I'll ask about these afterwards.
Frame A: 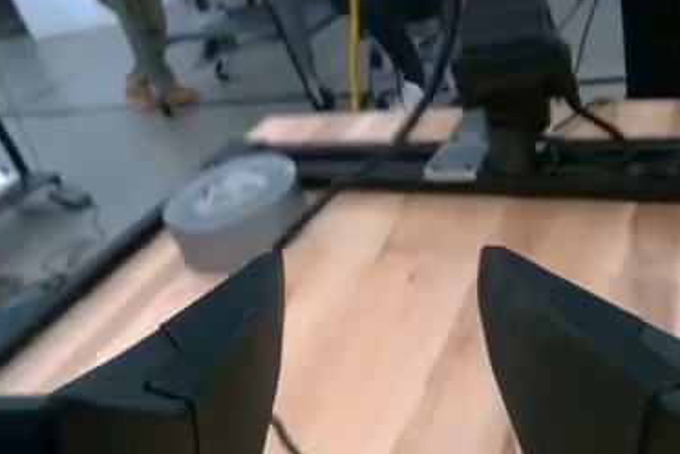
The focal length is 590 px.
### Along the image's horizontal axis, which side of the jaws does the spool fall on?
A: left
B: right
A

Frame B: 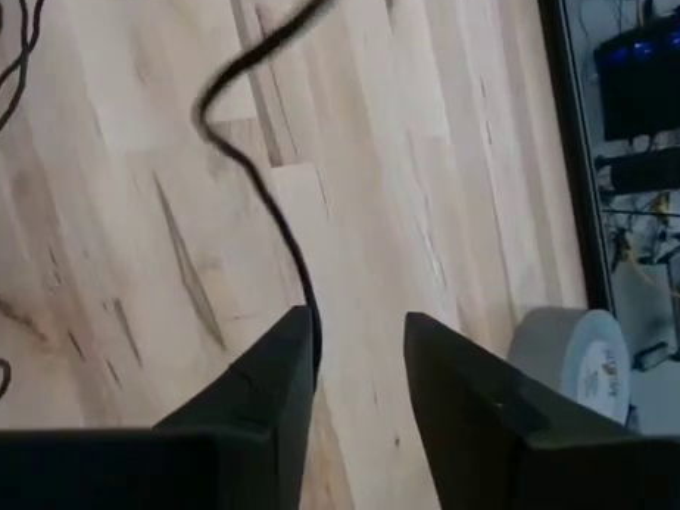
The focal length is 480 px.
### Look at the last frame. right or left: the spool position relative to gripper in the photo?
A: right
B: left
A

